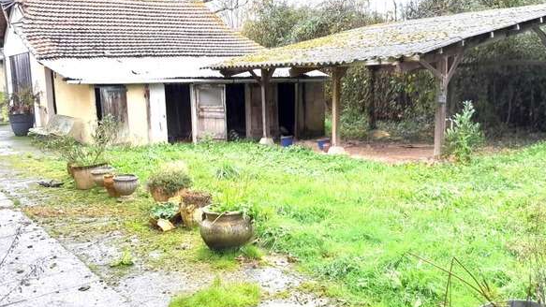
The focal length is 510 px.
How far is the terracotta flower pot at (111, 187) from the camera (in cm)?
798.8
